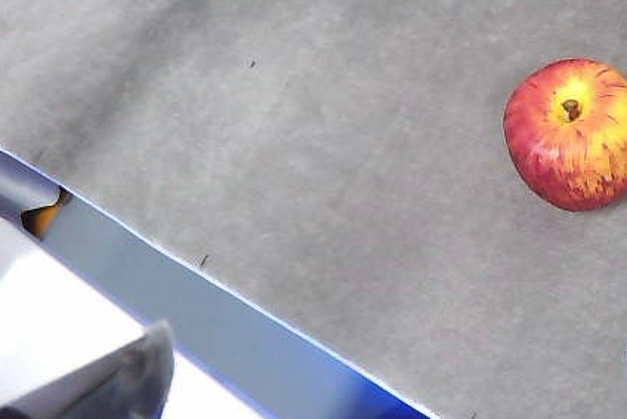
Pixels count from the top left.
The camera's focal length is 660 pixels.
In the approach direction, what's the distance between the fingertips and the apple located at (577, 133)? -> 19.1 cm forward.
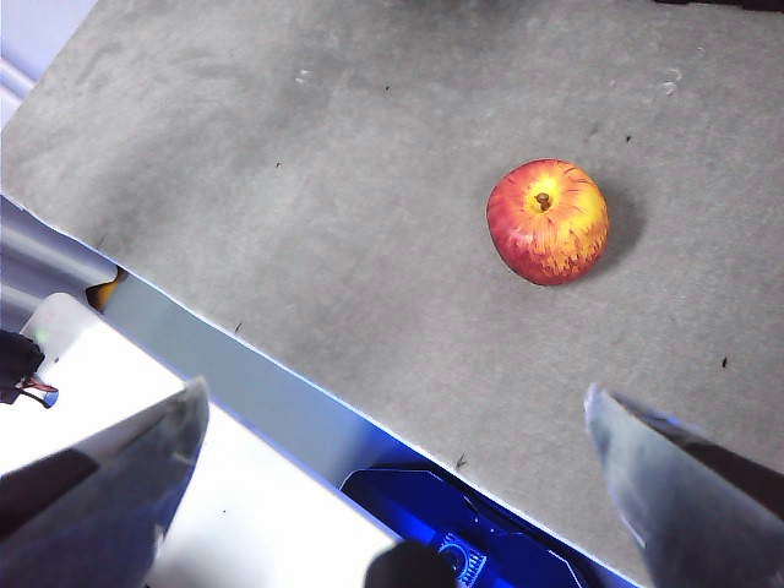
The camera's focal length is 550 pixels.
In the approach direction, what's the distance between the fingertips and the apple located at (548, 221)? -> 19.0 cm forward.
